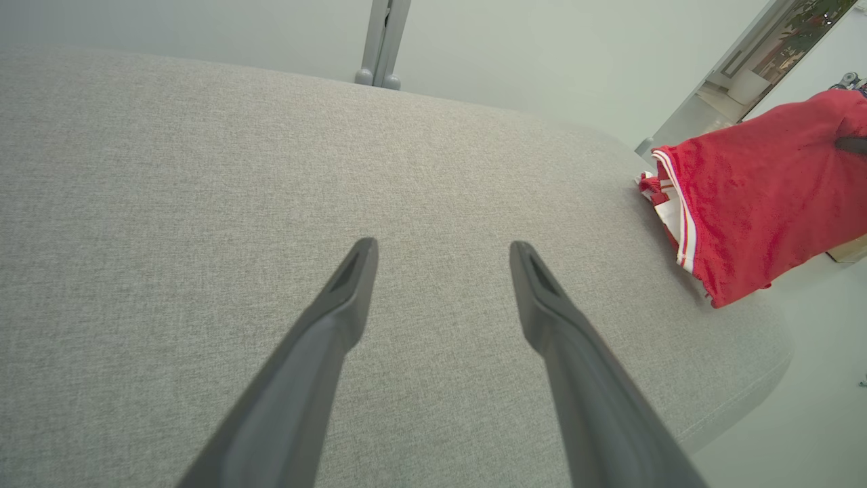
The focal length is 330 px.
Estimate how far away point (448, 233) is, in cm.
28.5
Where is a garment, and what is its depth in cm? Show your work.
Position in the image: (751, 196)
Endpoints: (745, 121), (795, 266)
Apparent size = √((795 - 745)² + (266 - 121)²) = 153 px
True size ≈ 17.1 cm
Distance = focal length × true size / apparent size = 330 × 17.1 / 153 = 36.9 cm
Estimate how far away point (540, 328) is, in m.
0.080
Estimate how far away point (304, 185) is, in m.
0.267
